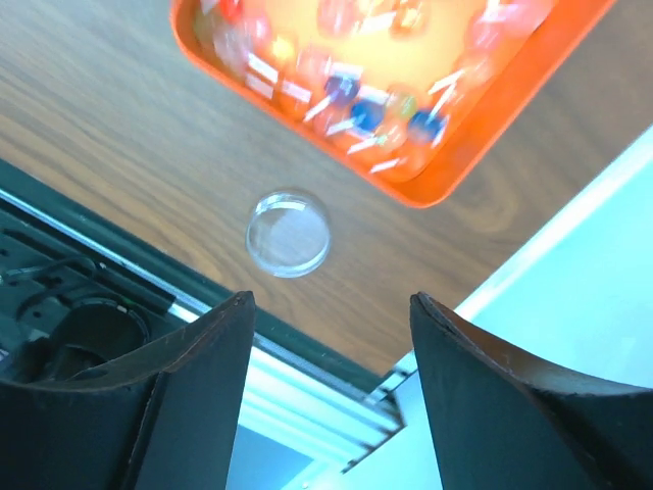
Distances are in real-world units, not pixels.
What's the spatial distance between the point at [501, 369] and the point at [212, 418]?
~7.1 cm

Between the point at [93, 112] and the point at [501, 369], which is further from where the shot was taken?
the point at [93, 112]

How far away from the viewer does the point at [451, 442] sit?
~10.0 cm

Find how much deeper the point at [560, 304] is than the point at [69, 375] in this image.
~11.5 cm

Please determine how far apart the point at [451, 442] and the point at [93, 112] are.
~28.6 cm

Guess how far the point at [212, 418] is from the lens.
~10.3 cm

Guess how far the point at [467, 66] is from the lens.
~26.4 cm

